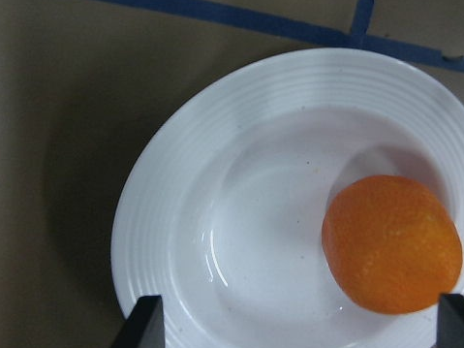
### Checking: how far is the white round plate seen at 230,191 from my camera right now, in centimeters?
24.4 cm

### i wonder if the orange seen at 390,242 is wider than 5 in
no

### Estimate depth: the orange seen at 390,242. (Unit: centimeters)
22.0 cm

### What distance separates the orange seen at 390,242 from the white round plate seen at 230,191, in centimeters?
8.7 cm

